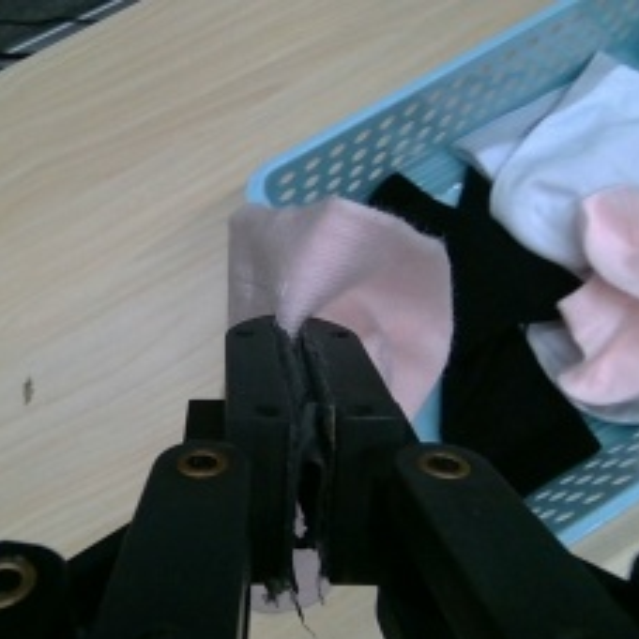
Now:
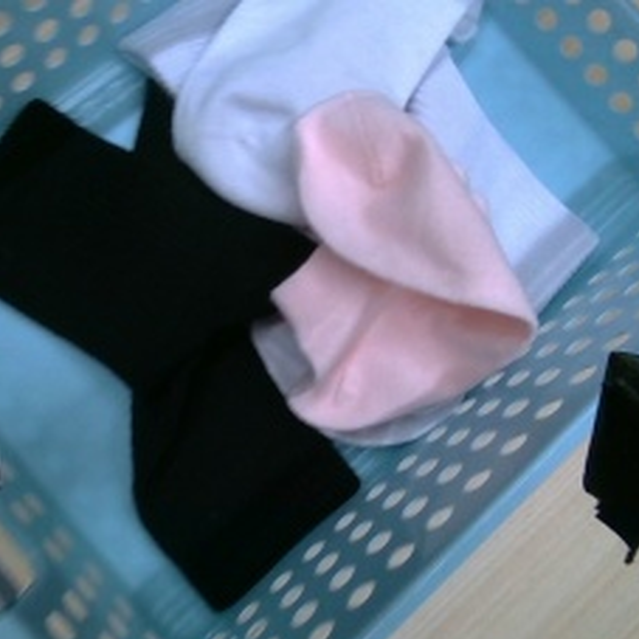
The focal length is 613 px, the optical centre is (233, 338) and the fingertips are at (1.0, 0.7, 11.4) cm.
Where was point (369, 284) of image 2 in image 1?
[625, 307]
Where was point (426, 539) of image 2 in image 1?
[638, 472]
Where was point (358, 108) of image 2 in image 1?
[628, 194]
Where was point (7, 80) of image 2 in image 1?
[391, 159]
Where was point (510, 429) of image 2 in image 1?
out of view
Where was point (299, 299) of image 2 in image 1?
[576, 309]
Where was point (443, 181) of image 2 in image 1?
out of view
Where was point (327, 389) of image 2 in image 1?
[585, 375]
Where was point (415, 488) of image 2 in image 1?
[636, 452]
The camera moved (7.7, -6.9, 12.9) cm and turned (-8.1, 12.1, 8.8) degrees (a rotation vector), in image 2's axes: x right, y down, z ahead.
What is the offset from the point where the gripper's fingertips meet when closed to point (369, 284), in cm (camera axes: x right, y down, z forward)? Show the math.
Same point in image 1: (625, 307)
Lens distortion: small
Without the rotation = (625, 307) rotated by (8.1, -12.1, -8.8) degrees = (454, 181)
Parallax in y = 181 - 284 = -103 px
Pixels from centre = 181 - 338 = -157 px
Depth = (focal length * move down - pixels from centre * move ahead) / parallax = (613 * (-6.9) - (-157) * 12.9) / (-103) = (-4229.7 - (-2025.3)) / (-103) = -2204.4 / (-103) = 21.4 cm
Right of the camera = (x - centre x) * depth / focal length = (369 - 233) * 21.4 / 613 = 4.7 cm
Down from the camera = (y - centre y) * depth / focal length = (284 - 338) * 21.4 / 613 = -1.9 cm
From the fingertips = (right, down, depth) - fingertips = (4.7, -1.9, 21.4) - (1.0, 0.7, 11.4) = (3.7, -2.6, 10.0) cm
Between the fingers? no
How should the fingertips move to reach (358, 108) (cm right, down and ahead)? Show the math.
Same point in image 1: (628, 194)
Lens distortion: small
Without the rotation = (628, 194) rotated by (8.1, -12.1, -8.8) degrees = (448, 72)
Parallax in x = 448 - 358 = 90 px
Pixels from centre = 448 - 233 = 215 px
Depth = (focal length * move right - pixels from centre * move ahead) / parallax = (613 * 7.7 - 215 * 12.9) / 90 = (4720.1 - 2773.5) / 90 = 1946.6 / 90 = 21.6 cm
Right of the camera = (x - centre x) * depth / focal length = (358 - 233) * 21.6 / 613 = 4.4 cm
Down from the camera = (y - centre y) * depth / focal length = (108 - 338) * 21.6 / 613 = -8.1 cm
From the fingertips = (right, down, depth) - fingertips = (4.4, -8.1, 21.6) - (1.0, 0.7, 11.4) = (3.4, -8.8, 10.2) cm
Between the fingers? no
